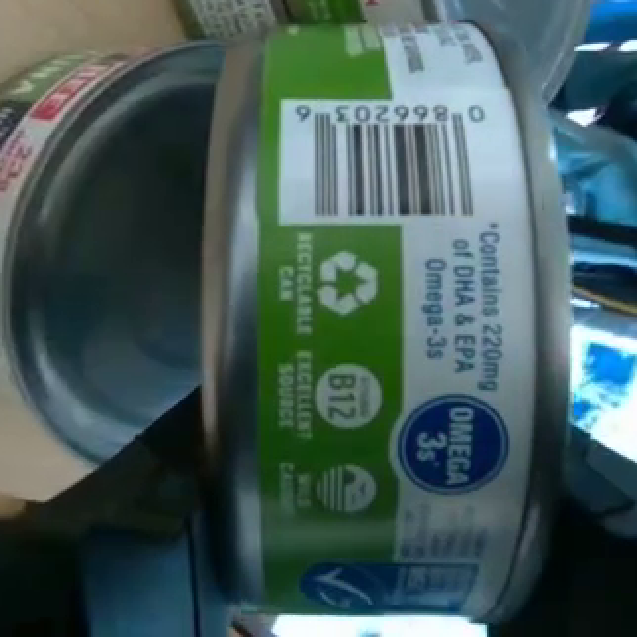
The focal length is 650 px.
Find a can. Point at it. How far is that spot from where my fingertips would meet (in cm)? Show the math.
Where the fingertips would meet: at (348, 388), depth ≈ 10.9 cm
Can: at (72, 220), depth ≈ 10.1 cm
Forward = object depth - fingertip depth = 10.1 - 10.9 = -0.8 cm
Right of the fingertips ≈ -4.4 cm
Down from the fingertips ≈ -2.8 cm
Straight-line distance = √(forward² + right² + down²) = √((-0.8)² + (-4.4)² + (-2.8)²) = 5.3 cm
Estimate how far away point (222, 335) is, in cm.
6.2
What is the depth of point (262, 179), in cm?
6.5
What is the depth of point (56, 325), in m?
0.102
